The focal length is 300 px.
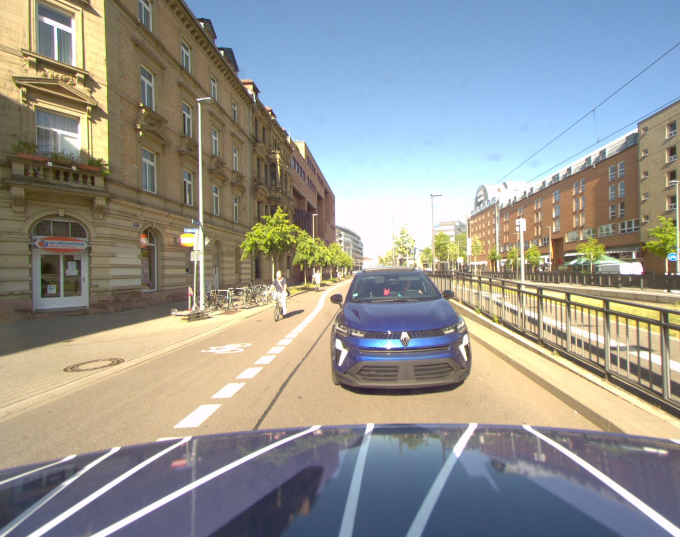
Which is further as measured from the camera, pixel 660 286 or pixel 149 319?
pixel 660 286

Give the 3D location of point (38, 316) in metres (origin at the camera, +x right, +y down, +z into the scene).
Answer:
(-10.46, 1.70, 11.88)

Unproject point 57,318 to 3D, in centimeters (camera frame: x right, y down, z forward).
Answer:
(-986, 180, 1189)

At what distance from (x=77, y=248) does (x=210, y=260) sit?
26.3 ft

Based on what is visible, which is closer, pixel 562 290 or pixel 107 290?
pixel 107 290

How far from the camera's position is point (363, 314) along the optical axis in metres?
4.32

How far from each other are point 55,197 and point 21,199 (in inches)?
33.7

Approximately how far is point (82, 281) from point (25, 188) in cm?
574

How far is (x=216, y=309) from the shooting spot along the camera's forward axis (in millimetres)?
13040

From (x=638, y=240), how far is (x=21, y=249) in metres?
54.9

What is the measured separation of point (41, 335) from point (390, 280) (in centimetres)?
1052

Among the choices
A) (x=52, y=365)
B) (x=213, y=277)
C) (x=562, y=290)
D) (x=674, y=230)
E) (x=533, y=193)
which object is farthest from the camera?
(x=533, y=193)

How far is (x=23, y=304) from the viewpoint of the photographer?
11424 mm

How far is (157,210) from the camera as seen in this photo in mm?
15609

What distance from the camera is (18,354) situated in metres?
7.65

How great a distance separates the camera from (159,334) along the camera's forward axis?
30.9 ft

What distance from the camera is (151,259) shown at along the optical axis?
1610cm

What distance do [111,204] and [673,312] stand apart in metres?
20.9

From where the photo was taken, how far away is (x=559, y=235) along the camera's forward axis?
5205 centimetres

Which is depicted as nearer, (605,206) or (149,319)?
(149,319)

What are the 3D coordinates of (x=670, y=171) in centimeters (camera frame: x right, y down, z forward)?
(3739, -1093, 3058)

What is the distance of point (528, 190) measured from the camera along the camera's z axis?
63.6 metres

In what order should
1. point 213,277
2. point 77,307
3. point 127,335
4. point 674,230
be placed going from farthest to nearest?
point 674,230 → point 213,277 → point 77,307 → point 127,335
